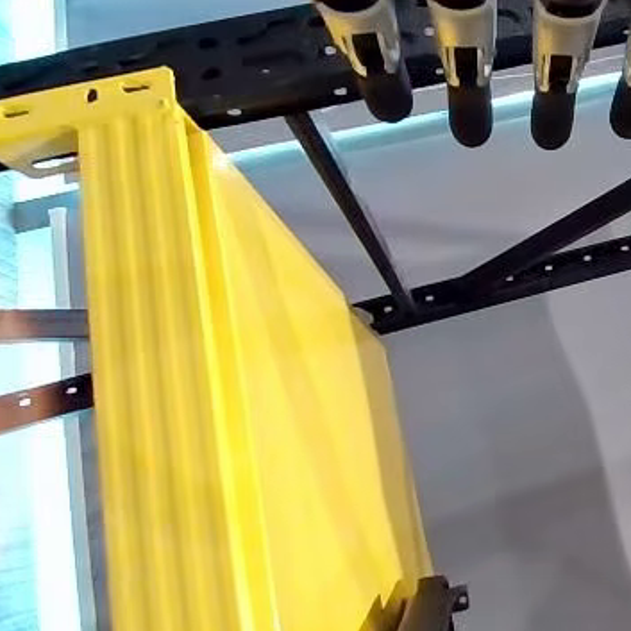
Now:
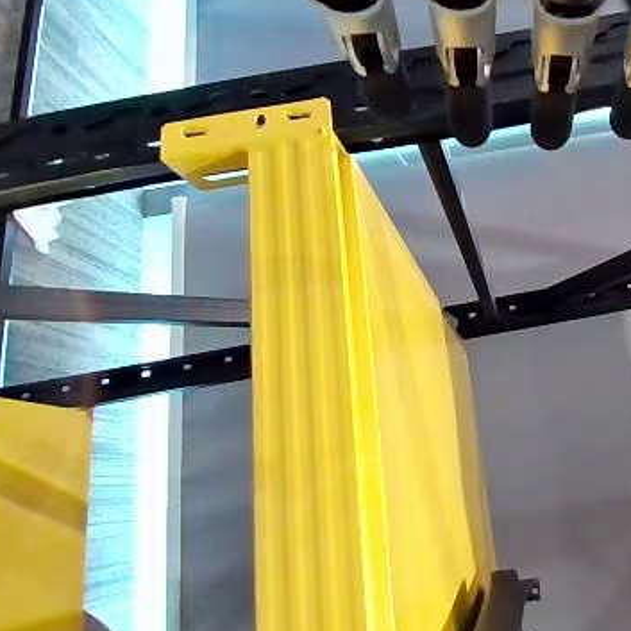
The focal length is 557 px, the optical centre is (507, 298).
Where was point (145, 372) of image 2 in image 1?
[24, 400]
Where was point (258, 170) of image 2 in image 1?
[90, 152]
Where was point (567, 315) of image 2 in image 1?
[485, 301]
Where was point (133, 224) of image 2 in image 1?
[4, 241]
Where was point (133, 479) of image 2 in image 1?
[28, 521]
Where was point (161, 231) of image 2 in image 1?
[40, 247]
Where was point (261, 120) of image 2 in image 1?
[93, 95]
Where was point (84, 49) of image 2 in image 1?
out of view
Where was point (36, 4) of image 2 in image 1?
out of view
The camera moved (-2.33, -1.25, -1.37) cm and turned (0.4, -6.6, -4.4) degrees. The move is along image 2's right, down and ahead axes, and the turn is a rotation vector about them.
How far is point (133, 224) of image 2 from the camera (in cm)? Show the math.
Match in image 1: (4, 241)
Lens distortion: small
Corrected for the turn = (4, 241) rotated by (-0.4, 6.6, 4.4) degrees = (115, 217)
Disparity in x = 115 - 133 = -18 px
Pixels from centre = 115 - 507 = -392 px
Depth = (focal length * move right - pixels from centre * move ahead) / disparity = (557 * (-2.33) - (-392) * (-1.37)) / (-18) = (-1297.81 - 537.04) / (-18) = -1834.85 / (-18) = 101.9 cm
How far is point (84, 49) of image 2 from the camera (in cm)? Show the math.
Match in image 1: out of view, so can't triangulate
Estimated depth ~ 92.7 cm
